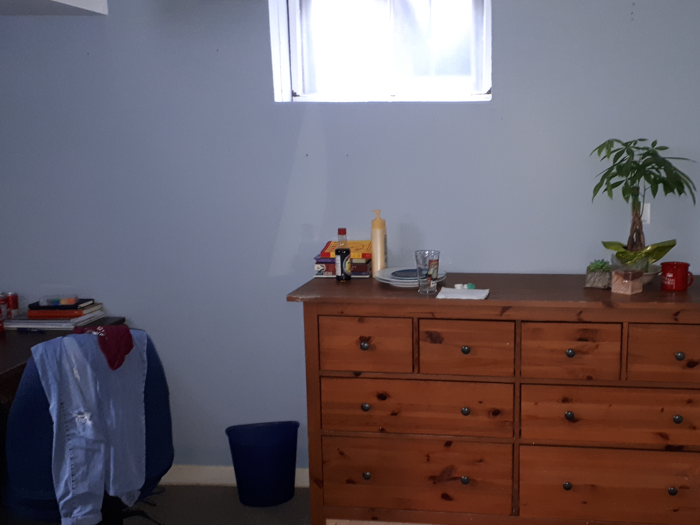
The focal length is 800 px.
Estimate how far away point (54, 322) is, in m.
3.27
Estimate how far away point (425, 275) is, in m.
2.74
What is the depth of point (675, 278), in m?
2.78
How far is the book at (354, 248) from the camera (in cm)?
311.7
